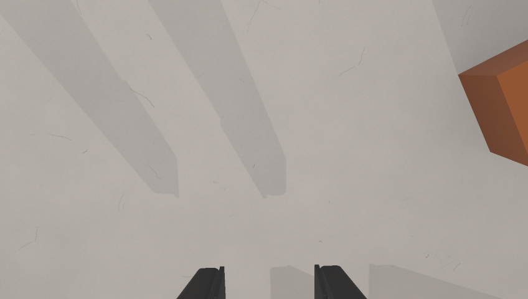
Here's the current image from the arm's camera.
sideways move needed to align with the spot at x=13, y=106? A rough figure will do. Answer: 10 cm to the left.
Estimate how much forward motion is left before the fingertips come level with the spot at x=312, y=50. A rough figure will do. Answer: About 2 cm.
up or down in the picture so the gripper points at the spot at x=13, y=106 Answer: Up.
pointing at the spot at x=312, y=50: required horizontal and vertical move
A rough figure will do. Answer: 2 cm to the right / 8 cm up.
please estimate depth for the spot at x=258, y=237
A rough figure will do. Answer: About 16 cm.
